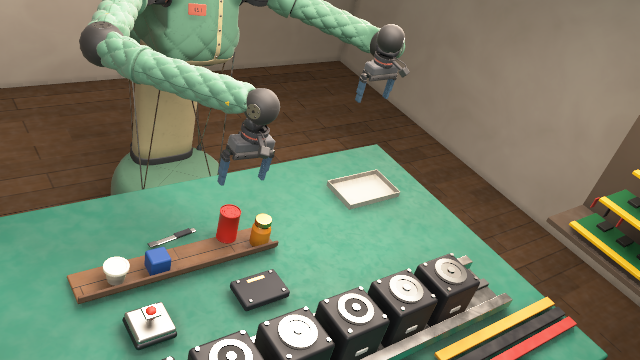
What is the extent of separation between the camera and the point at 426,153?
3.79 m

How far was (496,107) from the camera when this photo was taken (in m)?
3.52

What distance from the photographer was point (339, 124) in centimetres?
383.5

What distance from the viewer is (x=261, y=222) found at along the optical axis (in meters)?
1.57

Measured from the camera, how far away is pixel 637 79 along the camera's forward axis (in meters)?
2.82

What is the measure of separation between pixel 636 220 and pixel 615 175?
0.27m

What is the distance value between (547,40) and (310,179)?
75.33 inches

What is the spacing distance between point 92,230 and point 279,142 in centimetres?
201.3

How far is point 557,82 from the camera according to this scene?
3166mm

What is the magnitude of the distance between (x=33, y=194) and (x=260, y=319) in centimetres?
172.6

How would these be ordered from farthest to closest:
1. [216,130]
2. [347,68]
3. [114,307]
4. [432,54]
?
[347,68], [432,54], [216,130], [114,307]

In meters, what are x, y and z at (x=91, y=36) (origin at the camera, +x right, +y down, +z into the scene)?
(-0.586, -0.368, 1.488)

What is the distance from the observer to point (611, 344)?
2.75m

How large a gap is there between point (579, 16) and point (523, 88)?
49.8cm

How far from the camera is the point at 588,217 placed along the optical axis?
2.06 m

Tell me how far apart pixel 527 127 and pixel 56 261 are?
2726 millimetres

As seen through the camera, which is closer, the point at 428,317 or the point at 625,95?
the point at 428,317

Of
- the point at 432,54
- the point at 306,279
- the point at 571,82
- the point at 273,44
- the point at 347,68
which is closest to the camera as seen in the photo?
the point at 306,279

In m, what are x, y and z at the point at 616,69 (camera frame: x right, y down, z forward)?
(1.479, -0.551, 2.896)

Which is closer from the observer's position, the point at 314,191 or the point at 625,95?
the point at 314,191

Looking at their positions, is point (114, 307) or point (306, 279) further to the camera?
point (306, 279)

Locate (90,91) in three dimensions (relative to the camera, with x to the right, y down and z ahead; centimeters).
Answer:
(-137.3, -52.9, 347.3)

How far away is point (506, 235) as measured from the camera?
325.9cm
